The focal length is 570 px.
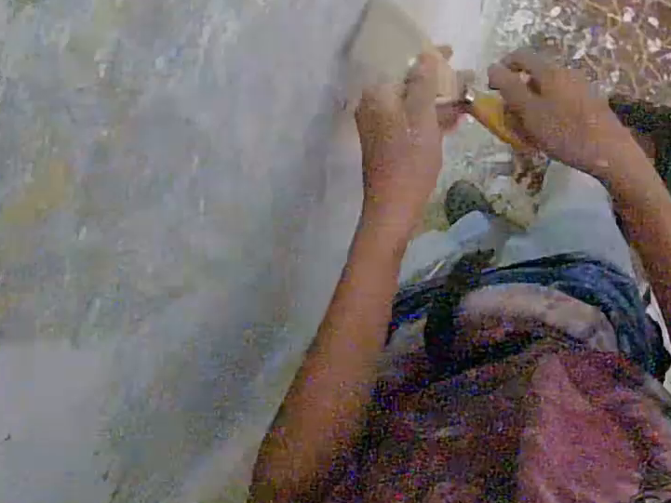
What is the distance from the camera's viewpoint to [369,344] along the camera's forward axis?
1.294ft

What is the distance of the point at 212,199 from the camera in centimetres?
30.7

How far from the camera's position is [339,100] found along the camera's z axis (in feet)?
1.358

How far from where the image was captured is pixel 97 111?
0.182m

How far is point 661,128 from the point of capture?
3.897 ft

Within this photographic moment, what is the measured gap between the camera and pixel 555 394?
324 mm

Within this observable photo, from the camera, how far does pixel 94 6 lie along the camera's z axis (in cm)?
15.5

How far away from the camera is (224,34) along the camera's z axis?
24.0 centimetres

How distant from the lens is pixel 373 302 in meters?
0.391
